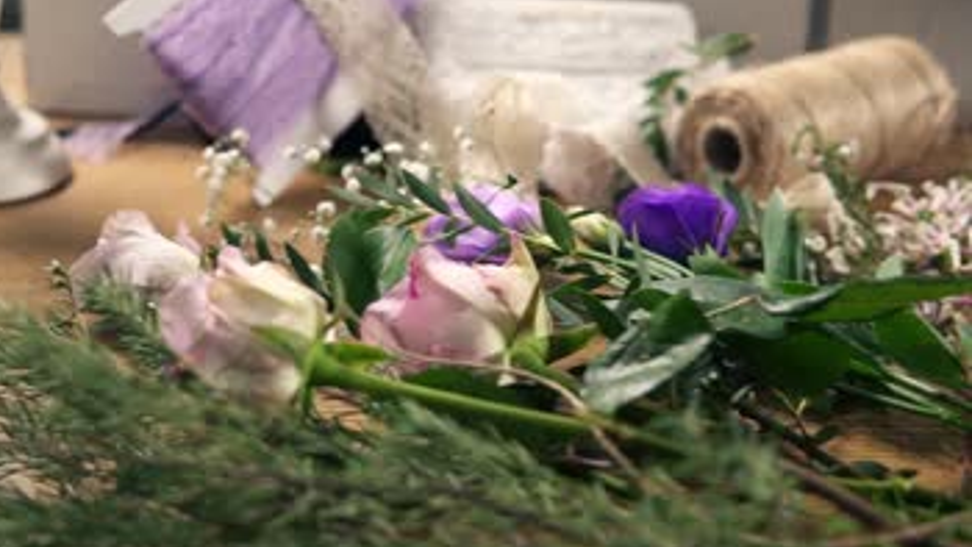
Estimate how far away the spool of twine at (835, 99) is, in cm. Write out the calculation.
Endpoints: (672, 138), (959, 99)
Real span ≈ 16.0 cm
Span in pixels = √((959 − 672)² + (138 − 99)²) = 290 px
Focal length ≈ 1580 px
Depth = focal length × real span / span in pixels = 1580 × 16.0 / 290 = 87.2 cm
